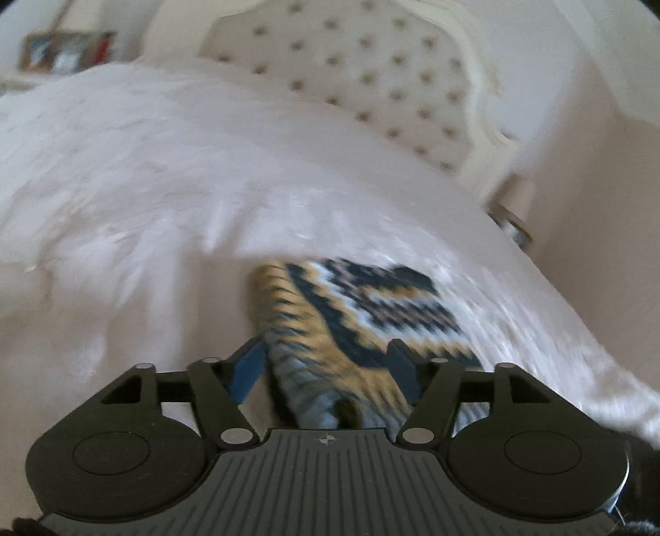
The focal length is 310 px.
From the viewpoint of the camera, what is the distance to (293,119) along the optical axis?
2.491ft

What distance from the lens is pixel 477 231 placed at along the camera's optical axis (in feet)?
2.925

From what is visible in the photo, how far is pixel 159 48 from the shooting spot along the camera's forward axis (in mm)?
798

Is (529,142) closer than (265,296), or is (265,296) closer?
(265,296)

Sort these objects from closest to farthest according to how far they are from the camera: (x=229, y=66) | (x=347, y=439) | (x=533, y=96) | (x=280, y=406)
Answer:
(x=347, y=439), (x=280, y=406), (x=229, y=66), (x=533, y=96)

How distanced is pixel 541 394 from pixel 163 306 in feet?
0.684

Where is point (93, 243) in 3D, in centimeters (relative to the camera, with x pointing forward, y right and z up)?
(18.2, -17.6, 2.4)

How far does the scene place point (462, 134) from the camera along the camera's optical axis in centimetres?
122.0

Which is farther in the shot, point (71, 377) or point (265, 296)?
point (265, 296)

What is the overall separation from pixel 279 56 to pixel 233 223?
0.981m

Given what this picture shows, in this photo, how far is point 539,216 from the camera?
1.594 m

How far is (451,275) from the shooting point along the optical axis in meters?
0.527

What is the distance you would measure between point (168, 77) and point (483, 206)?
157.9 centimetres

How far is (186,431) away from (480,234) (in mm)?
979

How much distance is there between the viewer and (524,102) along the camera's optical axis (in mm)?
1148

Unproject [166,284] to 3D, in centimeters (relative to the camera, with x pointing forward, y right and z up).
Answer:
(20.1, -11.6, -0.6)

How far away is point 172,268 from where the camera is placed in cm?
21.5

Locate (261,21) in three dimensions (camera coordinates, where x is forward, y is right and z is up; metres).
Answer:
(0.821, -0.240, 0.937)

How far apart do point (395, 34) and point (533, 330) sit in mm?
1146

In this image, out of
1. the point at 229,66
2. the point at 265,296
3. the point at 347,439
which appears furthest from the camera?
the point at 229,66

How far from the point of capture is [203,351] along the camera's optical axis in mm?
178

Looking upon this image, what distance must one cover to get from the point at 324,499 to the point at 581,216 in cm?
225.4

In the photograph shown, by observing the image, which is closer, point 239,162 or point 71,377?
point 71,377
